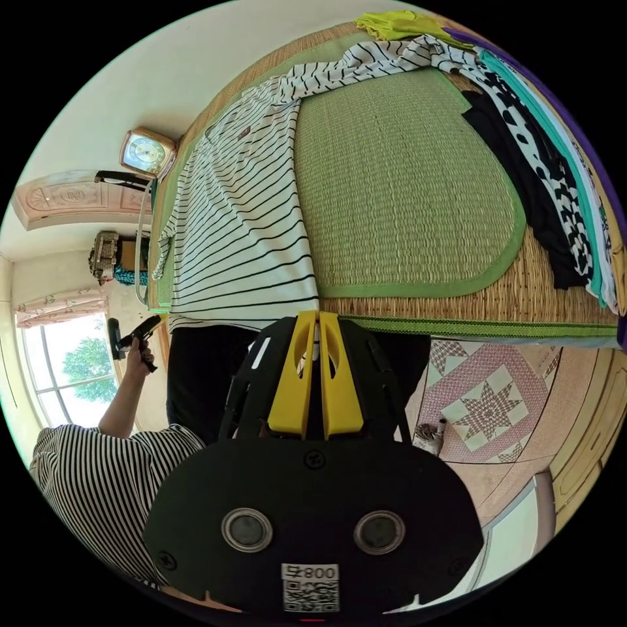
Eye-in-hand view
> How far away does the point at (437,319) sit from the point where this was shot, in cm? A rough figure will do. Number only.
13
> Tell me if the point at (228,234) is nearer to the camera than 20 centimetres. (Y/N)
N.
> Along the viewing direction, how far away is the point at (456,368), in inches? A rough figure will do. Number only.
21
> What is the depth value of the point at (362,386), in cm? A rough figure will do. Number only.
7
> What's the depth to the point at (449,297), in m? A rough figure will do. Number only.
0.13
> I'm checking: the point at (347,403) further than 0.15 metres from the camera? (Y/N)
N.
